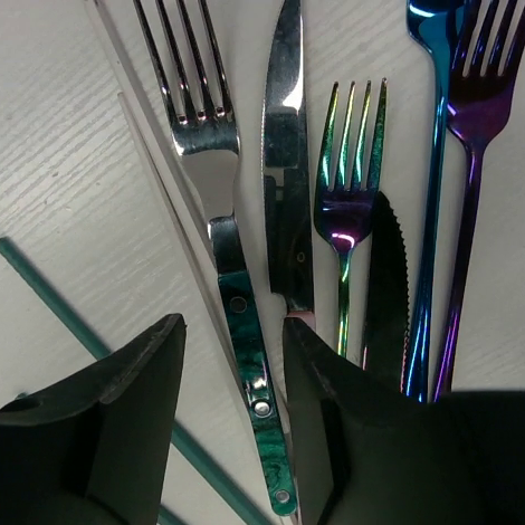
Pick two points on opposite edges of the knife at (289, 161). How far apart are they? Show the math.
Physical span ≈ 1.6 cm
Edge pixels: (262, 162), (307, 161)
Span in pixels = √((307 - 262)² + (162 - 161)²) = 45 px
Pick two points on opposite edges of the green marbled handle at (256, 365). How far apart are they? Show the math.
Physical span ≈ 1.2 cm
Edge pixels: (238, 370), (267, 363)
Span in pixels = √((267 - 238)² + (370 - 363)²) = 30 px
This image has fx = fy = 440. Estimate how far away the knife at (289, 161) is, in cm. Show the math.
Distance = focal length × physical span / span in pixels = 440 × 1.6 / 45 = 15.6 cm
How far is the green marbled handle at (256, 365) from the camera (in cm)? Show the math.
Distance = focal length × physical span / span in pixels = 440 × 1.2 / 30 = 17.6 cm
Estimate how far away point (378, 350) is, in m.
0.183
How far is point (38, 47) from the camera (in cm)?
15.4
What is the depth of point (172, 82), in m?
0.156
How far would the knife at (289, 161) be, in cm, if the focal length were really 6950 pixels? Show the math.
Distance = focal length × physical span / span in pixels = 6950 × 1.6 / 45 = 247.1 cm
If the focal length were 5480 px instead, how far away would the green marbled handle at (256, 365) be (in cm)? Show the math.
Distance = focal length × physical span / span in pixels = 5480 × 1.2 / 30 = 219.2 cm
